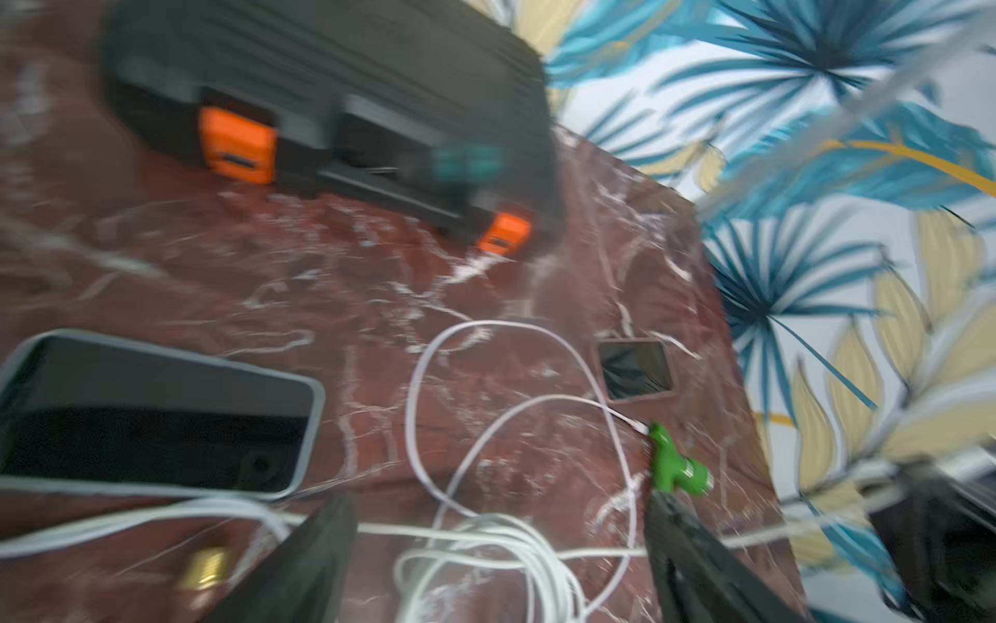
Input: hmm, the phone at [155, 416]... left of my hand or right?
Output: I'm going with left.
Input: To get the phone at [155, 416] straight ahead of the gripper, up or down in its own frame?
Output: Go down.
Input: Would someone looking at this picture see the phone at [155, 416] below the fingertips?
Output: No.
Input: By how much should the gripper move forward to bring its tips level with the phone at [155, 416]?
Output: Roughly 10.0 cm.
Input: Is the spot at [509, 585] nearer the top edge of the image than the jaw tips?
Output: No.
